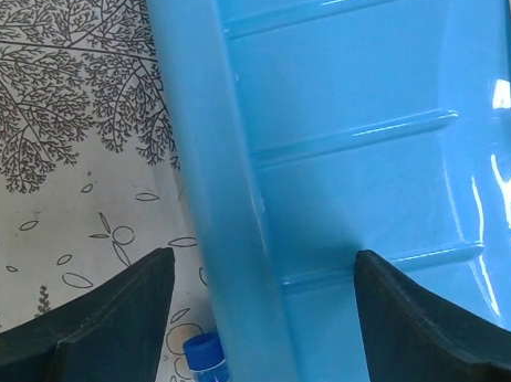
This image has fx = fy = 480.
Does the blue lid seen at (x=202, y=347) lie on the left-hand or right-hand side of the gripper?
Left, I think.

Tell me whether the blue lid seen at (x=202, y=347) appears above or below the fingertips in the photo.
The blue lid seen at (x=202, y=347) appears below the fingertips in the photo.

